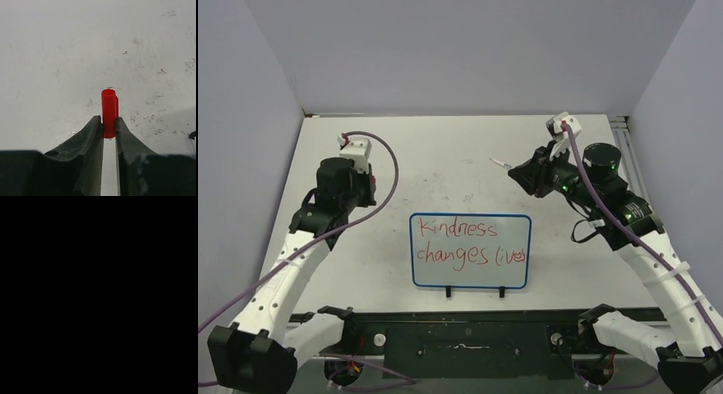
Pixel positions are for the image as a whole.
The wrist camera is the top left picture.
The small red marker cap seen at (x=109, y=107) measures 1.3 cm across.
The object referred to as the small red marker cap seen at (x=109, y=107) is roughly 4.1 cm long.
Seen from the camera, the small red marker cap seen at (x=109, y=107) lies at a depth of 13.5 cm.
